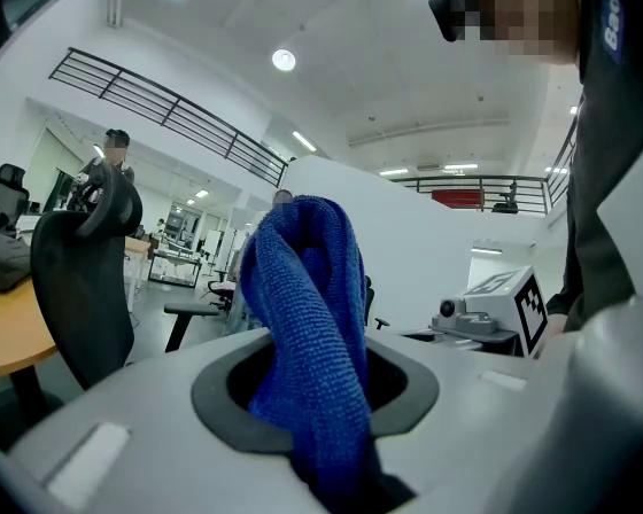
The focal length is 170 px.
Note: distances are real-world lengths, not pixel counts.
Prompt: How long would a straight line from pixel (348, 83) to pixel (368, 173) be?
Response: 3.34 m

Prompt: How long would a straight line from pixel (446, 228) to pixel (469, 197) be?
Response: 2.04 m

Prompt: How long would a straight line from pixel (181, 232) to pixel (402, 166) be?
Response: 9.44 m

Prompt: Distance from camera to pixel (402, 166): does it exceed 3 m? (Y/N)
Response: Y

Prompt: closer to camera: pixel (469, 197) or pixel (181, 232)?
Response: pixel (469, 197)

